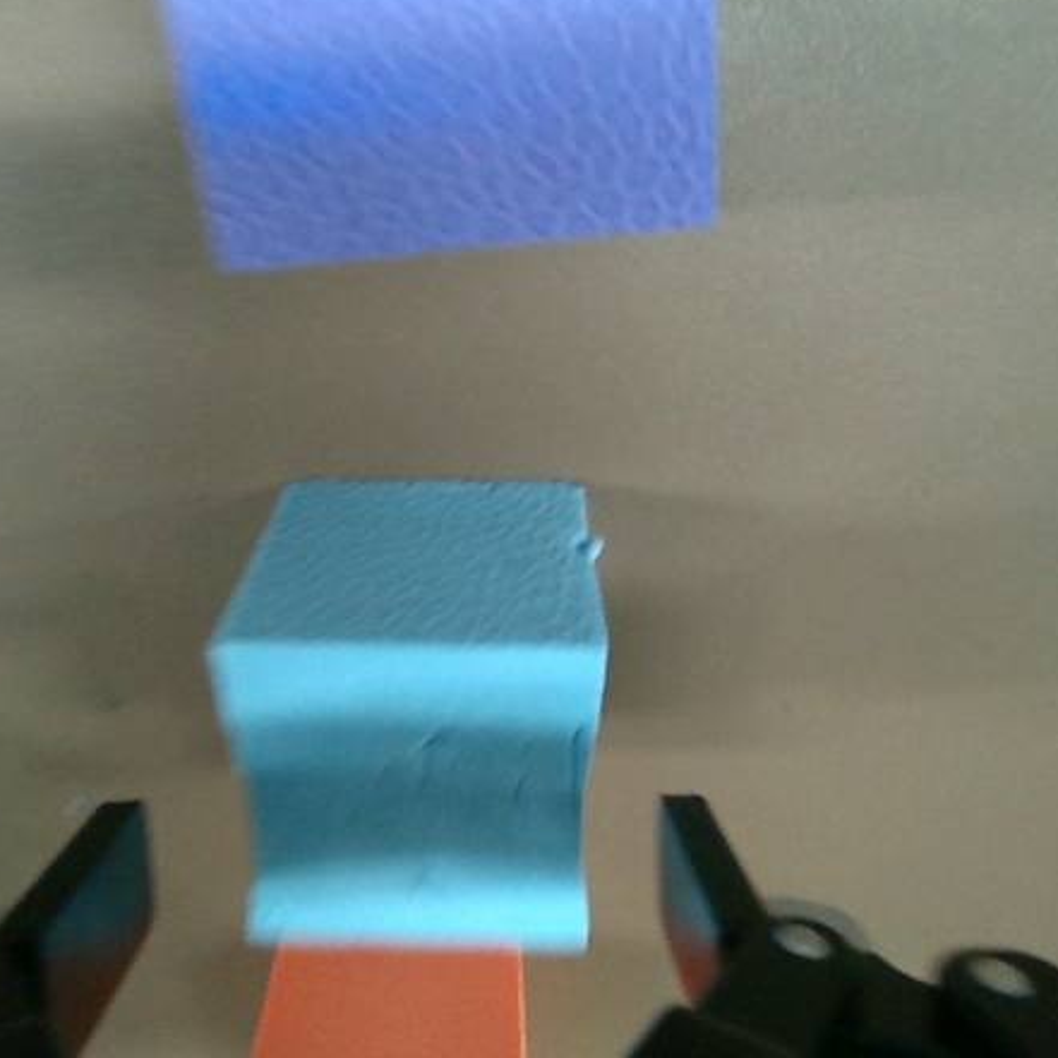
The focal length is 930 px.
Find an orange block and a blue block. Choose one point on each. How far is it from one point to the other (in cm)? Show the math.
Orange block: pixel (387, 1006), depth ≈ 22.7 cm
Blue block: pixel (413, 701), depth ≈ 14.6 cm
Offset across the image ≈ 9.5 cm
Depth offset = 22.7 - 14.6 = 8.1 cm
Total distance = √(offset across the image² + depth offset²) = √(9.5² + 8.1²) = 12.5 cm
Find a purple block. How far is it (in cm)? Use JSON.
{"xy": [447, 73], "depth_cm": 15.5}
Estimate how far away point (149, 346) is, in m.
0.184
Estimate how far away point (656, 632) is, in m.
0.207
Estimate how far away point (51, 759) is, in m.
0.231
